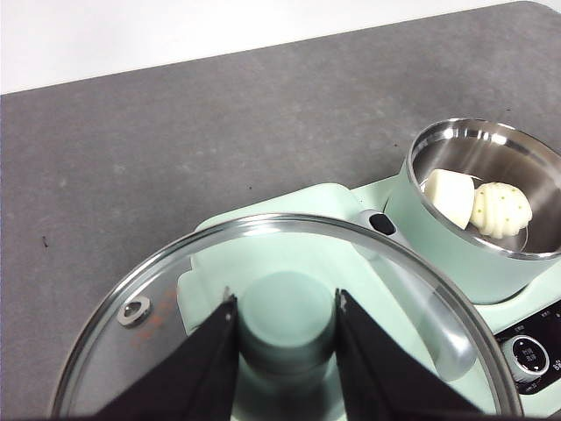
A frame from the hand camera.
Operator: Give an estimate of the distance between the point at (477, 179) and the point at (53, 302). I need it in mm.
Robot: 436 millimeters.
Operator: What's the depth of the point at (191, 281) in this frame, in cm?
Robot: 18.1 centimeters.
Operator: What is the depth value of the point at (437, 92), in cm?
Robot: 65.8 centimeters.
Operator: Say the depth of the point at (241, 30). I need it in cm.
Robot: 65.2 centimeters.
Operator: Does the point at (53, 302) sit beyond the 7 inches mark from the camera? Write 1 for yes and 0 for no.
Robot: 1
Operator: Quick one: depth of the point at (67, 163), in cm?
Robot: 49.7 centimeters.
